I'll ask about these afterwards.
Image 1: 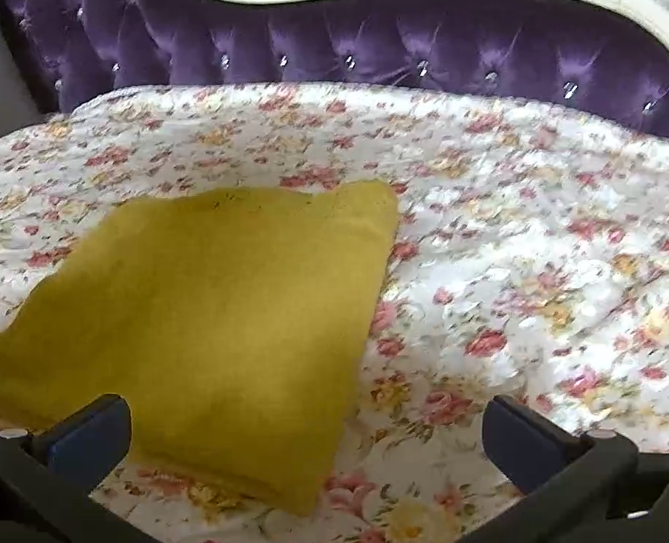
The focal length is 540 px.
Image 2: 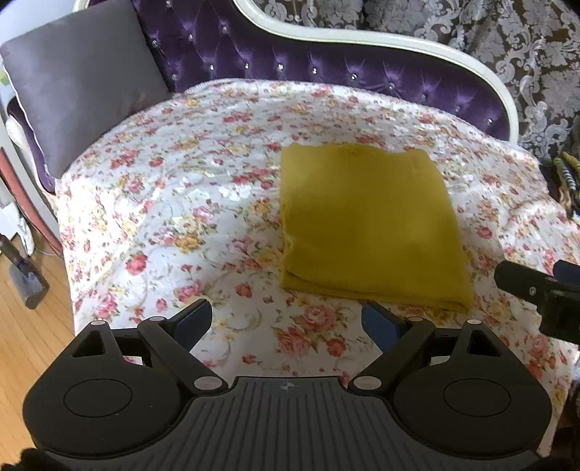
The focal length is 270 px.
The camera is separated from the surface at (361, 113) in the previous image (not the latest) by 63.1 cm.
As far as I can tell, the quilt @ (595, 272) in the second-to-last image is 36.4 cm from the camera.
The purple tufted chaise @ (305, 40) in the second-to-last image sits 68.9 cm from the camera.
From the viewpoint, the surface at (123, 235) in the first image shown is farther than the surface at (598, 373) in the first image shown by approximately 7.3 cm.
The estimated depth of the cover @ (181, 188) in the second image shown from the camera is 31.2 cm.
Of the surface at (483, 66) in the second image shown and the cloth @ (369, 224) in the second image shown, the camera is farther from the surface at (483, 66) in the second image shown.
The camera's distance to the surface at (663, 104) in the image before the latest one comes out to 55.4 cm.
